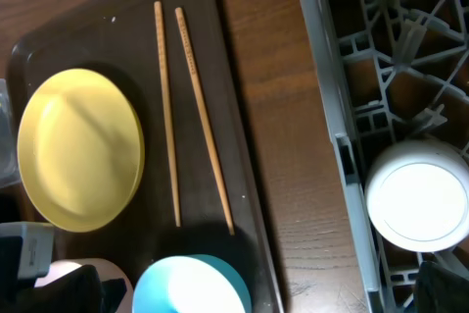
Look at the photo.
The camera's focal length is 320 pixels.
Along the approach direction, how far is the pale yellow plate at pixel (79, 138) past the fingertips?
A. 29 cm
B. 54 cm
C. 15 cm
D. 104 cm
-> A.
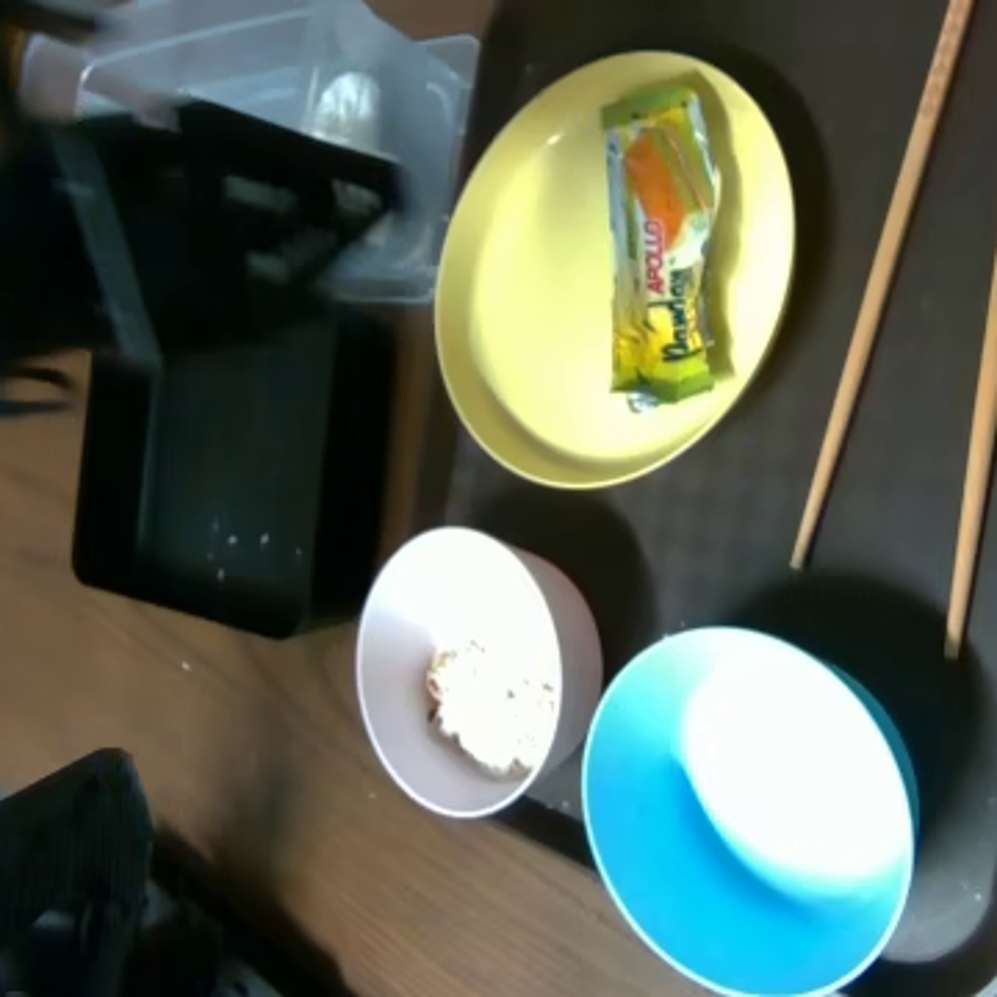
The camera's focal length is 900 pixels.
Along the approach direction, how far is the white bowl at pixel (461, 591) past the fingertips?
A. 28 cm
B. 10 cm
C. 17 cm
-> A.
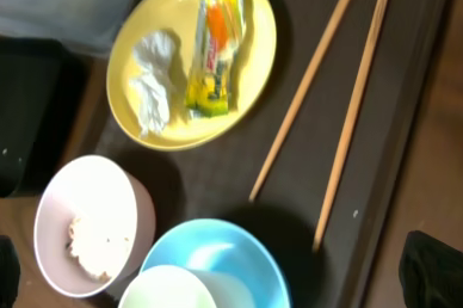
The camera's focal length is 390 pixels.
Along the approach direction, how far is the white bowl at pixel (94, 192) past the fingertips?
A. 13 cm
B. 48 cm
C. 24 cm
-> C.
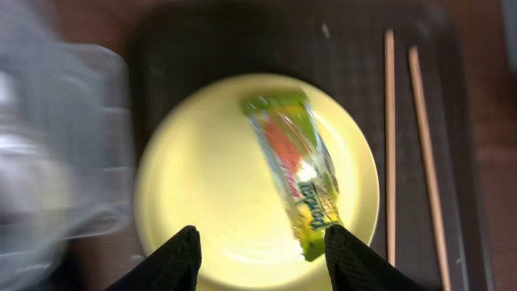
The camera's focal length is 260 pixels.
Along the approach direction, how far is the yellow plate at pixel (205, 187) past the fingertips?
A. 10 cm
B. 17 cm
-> A.
